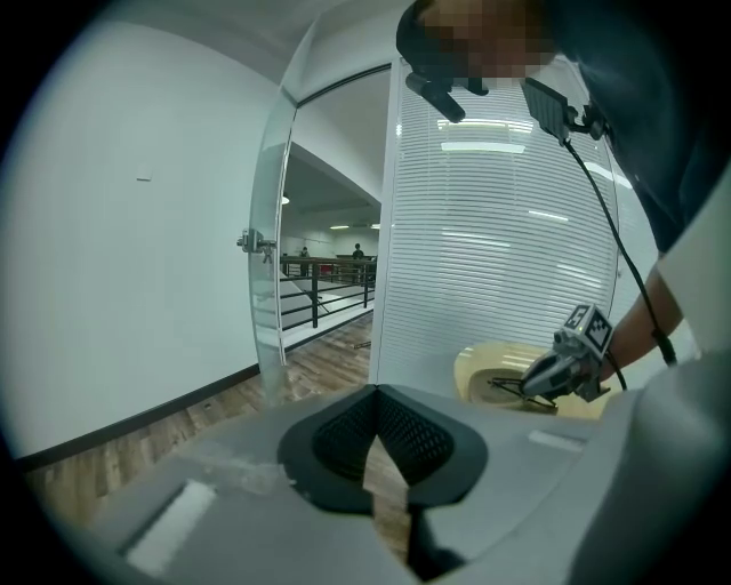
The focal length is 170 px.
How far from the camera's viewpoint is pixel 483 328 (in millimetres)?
680

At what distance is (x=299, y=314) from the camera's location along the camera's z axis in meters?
2.076

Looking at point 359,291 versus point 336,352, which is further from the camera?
point 359,291

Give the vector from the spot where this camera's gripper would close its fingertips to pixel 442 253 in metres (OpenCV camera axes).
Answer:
(0.313, -0.238, 0.603)

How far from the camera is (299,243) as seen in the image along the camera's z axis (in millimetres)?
4009

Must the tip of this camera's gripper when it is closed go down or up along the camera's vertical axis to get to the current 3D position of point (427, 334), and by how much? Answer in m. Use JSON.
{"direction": "down", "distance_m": 0.134}

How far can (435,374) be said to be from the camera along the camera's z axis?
0.797 m

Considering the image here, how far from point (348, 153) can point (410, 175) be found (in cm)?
193.1

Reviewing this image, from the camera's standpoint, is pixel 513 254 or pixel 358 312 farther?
pixel 358 312

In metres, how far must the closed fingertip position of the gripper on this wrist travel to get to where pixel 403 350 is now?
0.790

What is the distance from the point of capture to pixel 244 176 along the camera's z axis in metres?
0.918

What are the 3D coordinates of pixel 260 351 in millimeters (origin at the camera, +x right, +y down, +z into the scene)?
(-377, 196, 526)

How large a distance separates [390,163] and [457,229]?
45.3cm

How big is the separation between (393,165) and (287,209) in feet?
12.785

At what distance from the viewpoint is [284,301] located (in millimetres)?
1828

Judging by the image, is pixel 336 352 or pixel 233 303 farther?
pixel 336 352

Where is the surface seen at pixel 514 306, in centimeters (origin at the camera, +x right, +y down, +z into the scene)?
(62.5, 5.1, 61.4)

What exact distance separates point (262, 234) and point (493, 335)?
102.3 centimetres

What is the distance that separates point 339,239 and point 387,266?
3606 millimetres

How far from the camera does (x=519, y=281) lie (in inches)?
23.39

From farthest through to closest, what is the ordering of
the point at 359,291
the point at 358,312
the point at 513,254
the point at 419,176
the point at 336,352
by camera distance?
1. the point at 359,291
2. the point at 358,312
3. the point at 336,352
4. the point at 419,176
5. the point at 513,254

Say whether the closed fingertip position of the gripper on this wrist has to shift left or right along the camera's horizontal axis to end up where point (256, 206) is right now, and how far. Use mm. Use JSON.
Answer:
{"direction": "left", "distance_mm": 358}

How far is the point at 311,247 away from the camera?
13.194ft

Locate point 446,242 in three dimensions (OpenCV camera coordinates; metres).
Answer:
(0.334, -0.228, 0.699)

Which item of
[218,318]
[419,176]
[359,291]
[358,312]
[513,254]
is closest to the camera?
[513,254]

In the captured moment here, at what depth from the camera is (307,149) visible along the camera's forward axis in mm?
1420

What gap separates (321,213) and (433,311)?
4.076 meters
